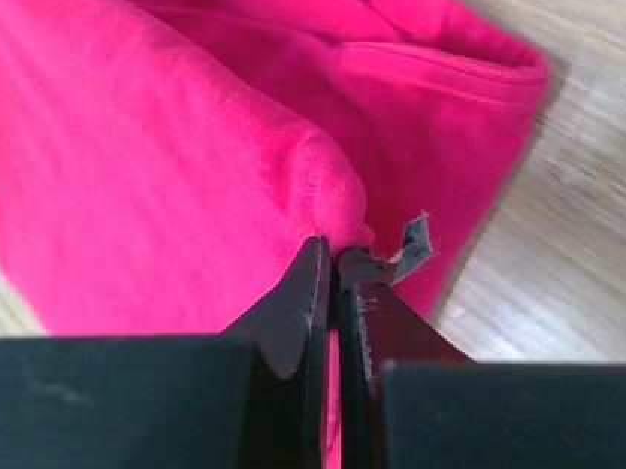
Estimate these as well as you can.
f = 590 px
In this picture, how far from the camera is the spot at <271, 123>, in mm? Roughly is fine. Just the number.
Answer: 169
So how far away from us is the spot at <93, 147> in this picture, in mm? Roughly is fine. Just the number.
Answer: 242
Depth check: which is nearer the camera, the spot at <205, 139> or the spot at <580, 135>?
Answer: spot at <580, 135>
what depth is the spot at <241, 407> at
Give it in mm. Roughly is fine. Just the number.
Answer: 37
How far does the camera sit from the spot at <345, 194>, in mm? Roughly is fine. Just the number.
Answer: 148
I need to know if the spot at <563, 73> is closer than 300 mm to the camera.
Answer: yes
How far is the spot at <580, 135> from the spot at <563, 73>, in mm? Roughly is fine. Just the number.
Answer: 18
